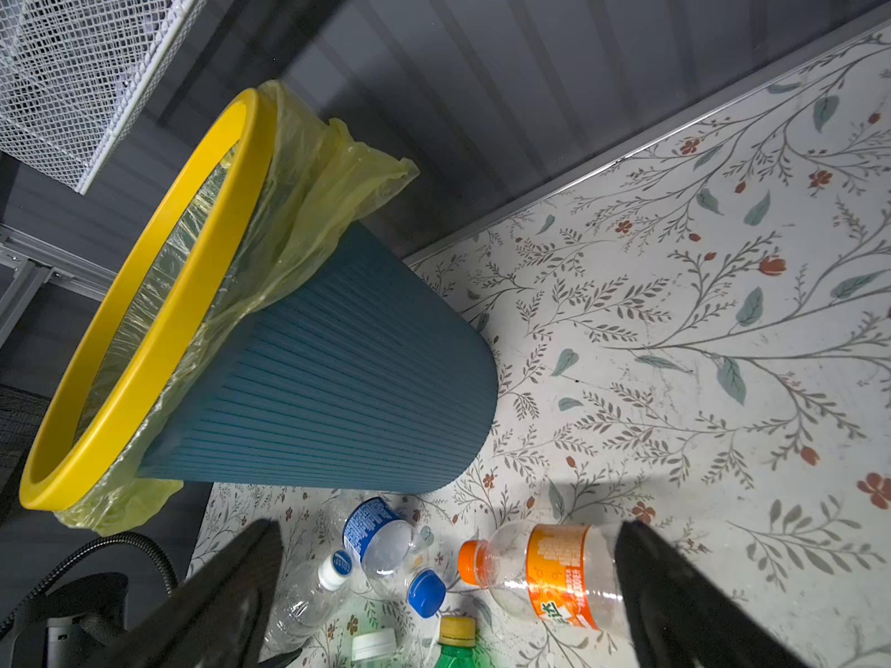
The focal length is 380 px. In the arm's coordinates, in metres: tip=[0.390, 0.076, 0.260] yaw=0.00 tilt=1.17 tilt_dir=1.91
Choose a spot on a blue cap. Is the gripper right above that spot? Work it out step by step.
Blue cap: at (429, 589)
Going straight down, the gripper lands at: (661, 572)
Offset right in the picture ≈ -0.181 m
Offset up in the picture ≈ -0.008 m
Picture right, in the arm's axes = (cos(yaw), sin(yaw)) = (cos(0.00), sin(0.00)) = (1.000, 0.000)
Picture up, in the arm's axes = (-sin(yaw), cos(yaw)) = (0.000, 1.000)
Move = offset right * picture right + offset up * picture up = -0.181 * (1.000, 0.000) + (-0.008) * (0.000, 1.000) = (-0.181, -0.008) m
New position = tip + move = (0.390, 0.076) + (-0.181, -0.008) = (0.209, 0.068) m
Length of the move = sqrt((-0.181)^2 + (-0.008)^2) = 0.181 m
Lined up (within 0.02 m)? 0.181 >= 0.02, so no
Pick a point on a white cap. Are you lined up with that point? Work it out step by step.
White cap: at (336, 567)
Going straight down, the gripper lands at: (661, 572)
Offset right in the picture ≈ -0.280 m
Offset up in the picture ≈ 0.009 m
Picture right, in the arm's axes = (cos(yaw), sin(yaw)) = (cos(0.00), sin(0.00)) = (1.000, 0.000)
Picture up, in the arm's axes = (-sin(yaw), cos(yaw)) = (0.000, 1.000)
Move = offset right * picture right + offset up * picture up = -0.280 * (1.000, 0.000) + 0.009 * (0.000, 1.000) = (-0.280, 0.009) m
New position = tip + move = (0.390, 0.076) + (-0.280, 0.009) = (0.110, 0.085) m
Length of the move = sqrt((-0.280)^2 + 0.009^2) = 0.280 m
Lined up (within 0.02 m)? 0.280 >= 0.02, so no
